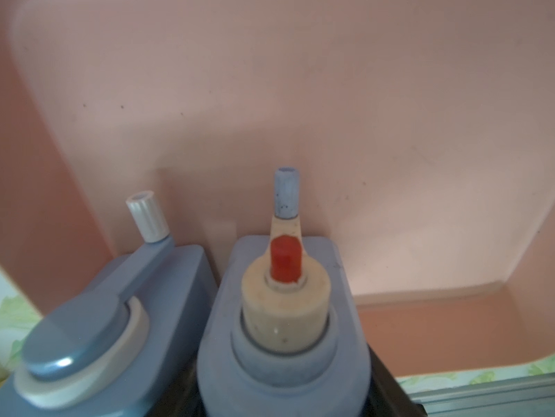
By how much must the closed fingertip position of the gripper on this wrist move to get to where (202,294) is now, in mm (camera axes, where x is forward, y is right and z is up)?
(21, -40, 14)

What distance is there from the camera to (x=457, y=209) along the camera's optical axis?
0.126 m

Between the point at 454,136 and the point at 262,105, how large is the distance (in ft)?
0.294

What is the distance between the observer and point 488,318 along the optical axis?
0.505 ft

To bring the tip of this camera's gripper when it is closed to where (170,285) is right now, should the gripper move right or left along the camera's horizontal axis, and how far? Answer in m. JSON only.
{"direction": "left", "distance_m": 0.051}

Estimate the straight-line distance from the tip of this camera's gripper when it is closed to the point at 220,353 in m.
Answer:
0.036

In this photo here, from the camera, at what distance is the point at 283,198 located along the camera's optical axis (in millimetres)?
99

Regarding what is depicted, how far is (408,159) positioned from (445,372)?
0.127 metres

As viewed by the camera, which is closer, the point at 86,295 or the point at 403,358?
the point at 86,295

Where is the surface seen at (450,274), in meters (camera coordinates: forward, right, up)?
(0.149, 0.114, -0.040)

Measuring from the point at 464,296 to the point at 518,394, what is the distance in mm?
218

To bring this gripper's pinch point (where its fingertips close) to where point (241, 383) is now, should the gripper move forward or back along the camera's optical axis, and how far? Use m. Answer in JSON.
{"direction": "back", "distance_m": 0.032}

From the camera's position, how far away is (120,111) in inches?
3.86

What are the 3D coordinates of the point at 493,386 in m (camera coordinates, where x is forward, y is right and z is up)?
(0.241, 0.234, -0.180)

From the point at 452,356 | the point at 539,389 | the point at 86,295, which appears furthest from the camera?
the point at 539,389

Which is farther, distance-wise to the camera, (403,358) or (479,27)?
(403,358)

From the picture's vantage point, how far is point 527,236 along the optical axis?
13.7cm

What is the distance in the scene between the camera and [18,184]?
90 mm

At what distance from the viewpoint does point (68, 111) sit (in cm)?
9.8

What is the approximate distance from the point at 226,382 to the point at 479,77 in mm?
140

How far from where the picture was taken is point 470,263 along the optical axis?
5.71 inches

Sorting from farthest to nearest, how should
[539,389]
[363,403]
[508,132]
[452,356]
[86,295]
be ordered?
[539,389] > [452,356] > [508,132] > [86,295] > [363,403]

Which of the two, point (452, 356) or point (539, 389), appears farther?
point (539, 389)

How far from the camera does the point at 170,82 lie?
0.308 ft

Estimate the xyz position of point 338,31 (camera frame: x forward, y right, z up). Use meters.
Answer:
(0.088, 0.023, 0.061)

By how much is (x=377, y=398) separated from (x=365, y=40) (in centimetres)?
11.1

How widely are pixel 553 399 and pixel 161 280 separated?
1.470ft
